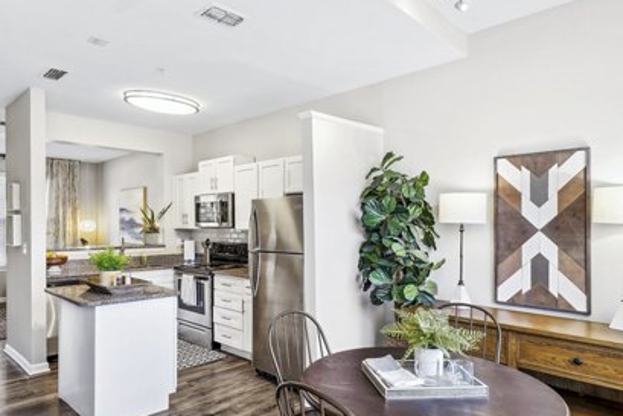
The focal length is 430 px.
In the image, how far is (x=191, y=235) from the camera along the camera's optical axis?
236 inches

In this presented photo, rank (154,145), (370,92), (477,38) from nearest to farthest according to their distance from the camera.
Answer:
1. (477,38)
2. (370,92)
3. (154,145)

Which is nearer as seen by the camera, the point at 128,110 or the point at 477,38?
the point at 477,38

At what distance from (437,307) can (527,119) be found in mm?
1488

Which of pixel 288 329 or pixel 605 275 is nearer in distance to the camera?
pixel 605 275

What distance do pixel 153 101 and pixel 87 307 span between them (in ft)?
7.01

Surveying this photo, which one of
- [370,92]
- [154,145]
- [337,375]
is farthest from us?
[154,145]

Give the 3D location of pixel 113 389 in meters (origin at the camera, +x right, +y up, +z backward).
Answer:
(-1.40, -1.28, -2.87)

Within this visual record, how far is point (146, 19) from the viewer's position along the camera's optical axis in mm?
2694

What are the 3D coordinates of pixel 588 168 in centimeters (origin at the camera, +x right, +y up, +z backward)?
(178, 25, -298)

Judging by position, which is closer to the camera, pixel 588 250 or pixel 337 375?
pixel 337 375

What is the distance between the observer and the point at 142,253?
5483mm

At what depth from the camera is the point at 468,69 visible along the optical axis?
3561 millimetres

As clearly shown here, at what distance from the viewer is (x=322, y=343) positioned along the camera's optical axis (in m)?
2.72

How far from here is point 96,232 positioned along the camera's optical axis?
325 inches

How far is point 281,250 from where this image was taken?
3777 millimetres

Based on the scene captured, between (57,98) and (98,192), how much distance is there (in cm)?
448

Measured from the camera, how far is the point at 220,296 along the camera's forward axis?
4.64 m

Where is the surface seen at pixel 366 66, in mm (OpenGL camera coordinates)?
(440, 1176, -3697)

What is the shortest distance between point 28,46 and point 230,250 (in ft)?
10.1

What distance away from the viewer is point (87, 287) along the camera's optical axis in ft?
11.0

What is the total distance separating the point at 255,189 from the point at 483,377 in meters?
3.32

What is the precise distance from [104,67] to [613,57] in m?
3.67
